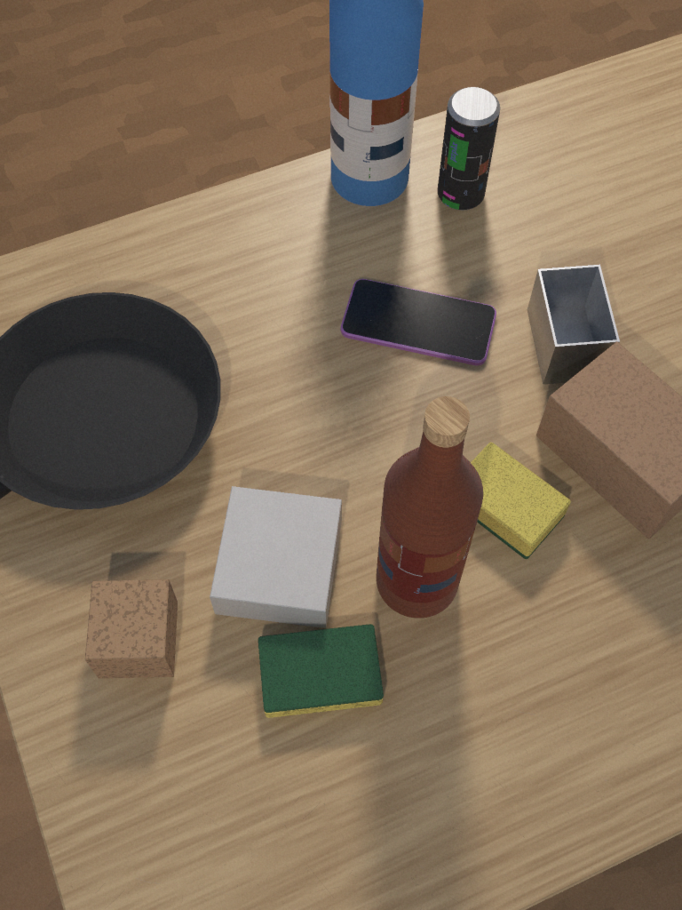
What distance separates the bin at pixel 570,319 from the camera? -> Approx. 110.9 cm
What's the camera's distance to the sponge at pixel 320,671? -> Approx. 91.4 cm
What's the distance from my viewpoint to the box at pixel 131,629? -> Approx. 89.6 cm
what depth is the spot at pixel 80,501 at -> Approx. 100.4 cm
When you look at this picture and think about how far things are from the camera, which would you say is nearer, the spot at pixel 241,817 or the spot at pixel 174,400? -> The spot at pixel 241,817
